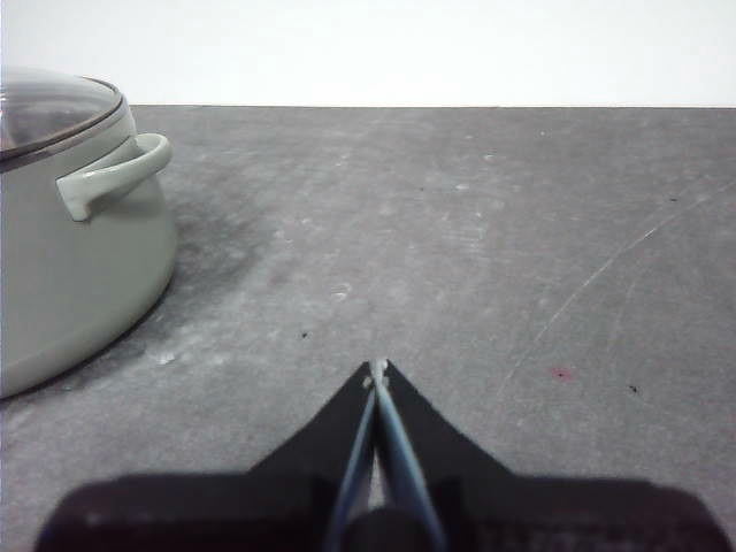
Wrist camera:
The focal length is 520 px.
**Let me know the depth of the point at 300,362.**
Roughly 31.7 centimeters.

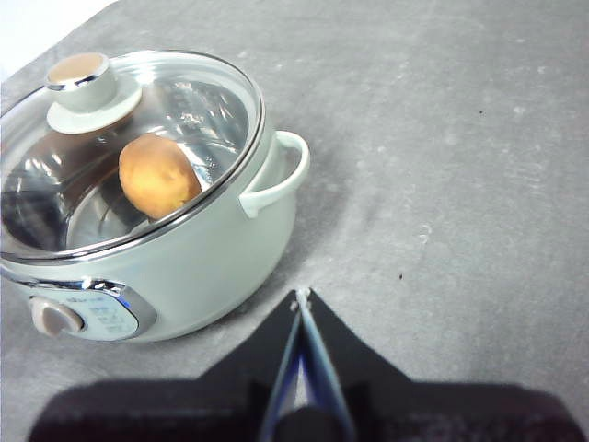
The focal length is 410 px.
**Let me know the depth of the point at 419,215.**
Roughly 40.0 centimeters.

